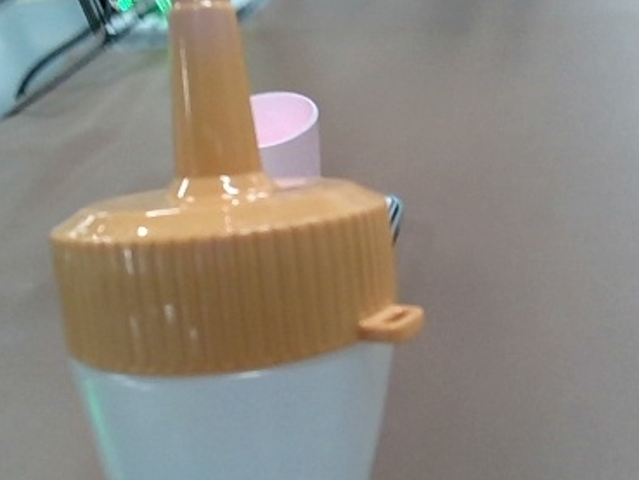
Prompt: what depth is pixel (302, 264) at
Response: 3.9 inches

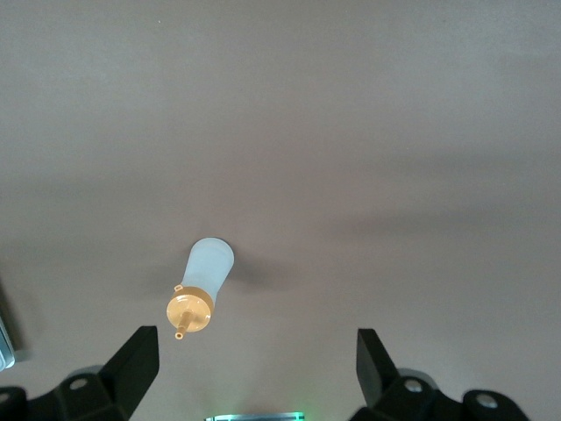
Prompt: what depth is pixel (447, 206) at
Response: 20.9 inches

